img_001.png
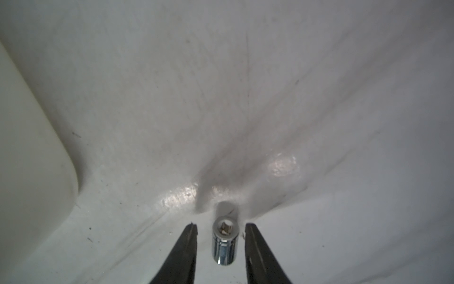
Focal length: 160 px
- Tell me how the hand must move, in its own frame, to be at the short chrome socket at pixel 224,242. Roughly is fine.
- right by 1 mm, down by 1 mm, back by 4 mm
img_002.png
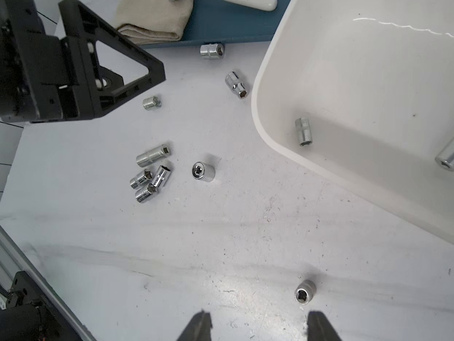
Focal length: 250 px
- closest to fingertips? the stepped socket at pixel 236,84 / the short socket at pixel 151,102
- the stepped socket
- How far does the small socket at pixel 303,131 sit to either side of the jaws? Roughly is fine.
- right by 42 mm
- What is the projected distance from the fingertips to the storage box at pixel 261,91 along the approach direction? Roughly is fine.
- approx. 163 mm
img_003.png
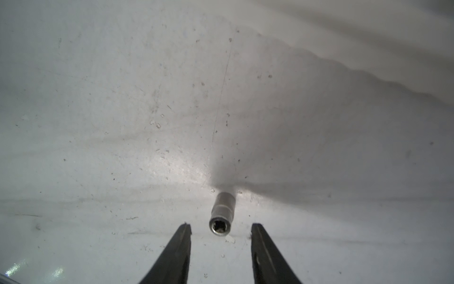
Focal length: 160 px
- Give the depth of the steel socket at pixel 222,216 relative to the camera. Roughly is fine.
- approx. 100 mm
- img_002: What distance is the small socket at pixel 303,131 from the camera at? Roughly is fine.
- approx. 246 mm
